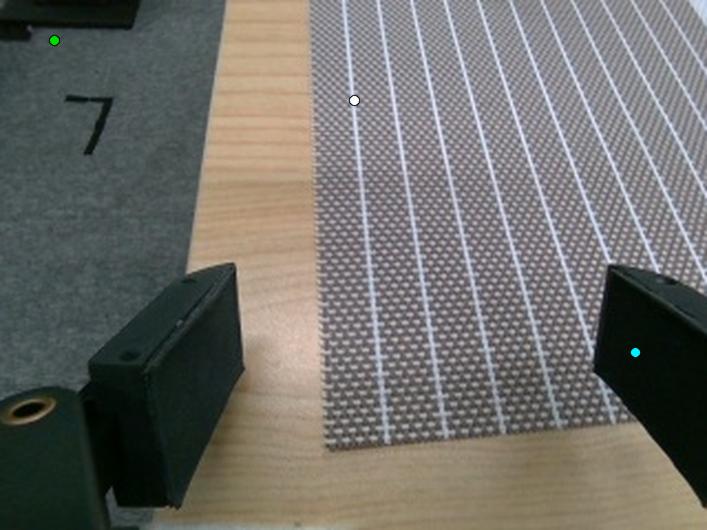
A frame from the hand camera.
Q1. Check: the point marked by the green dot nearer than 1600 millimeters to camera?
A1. Yep

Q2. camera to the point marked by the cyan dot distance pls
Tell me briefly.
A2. Maybe 79 millimeters.

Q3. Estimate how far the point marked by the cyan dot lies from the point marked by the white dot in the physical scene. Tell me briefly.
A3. About 108 millimeters, straight-line.

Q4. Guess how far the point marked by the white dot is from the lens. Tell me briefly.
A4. Somewhere near 149 millimeters.

